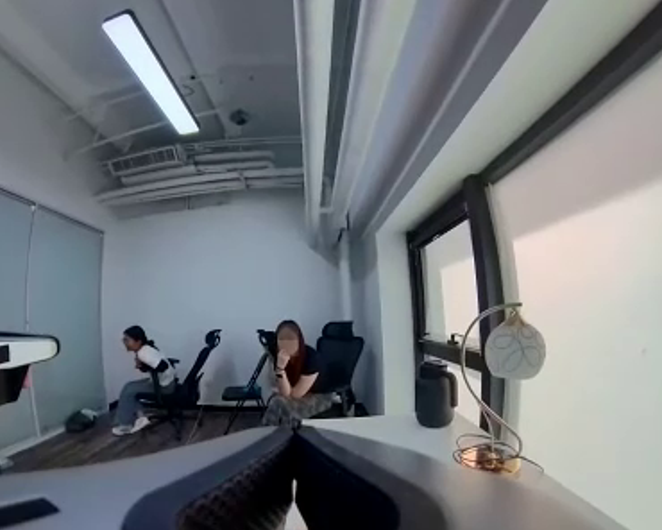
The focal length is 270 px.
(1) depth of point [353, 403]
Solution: Looks like 210 centimetres.
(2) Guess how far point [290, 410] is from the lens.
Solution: It's roughly 163 centimetres from the lens.
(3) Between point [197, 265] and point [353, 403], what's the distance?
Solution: 236 centimetres
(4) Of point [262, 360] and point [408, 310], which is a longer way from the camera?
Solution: Point [262, 360], by depth.
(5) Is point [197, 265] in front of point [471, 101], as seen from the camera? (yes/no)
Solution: No.
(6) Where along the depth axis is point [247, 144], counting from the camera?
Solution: Around 290 centimetres.
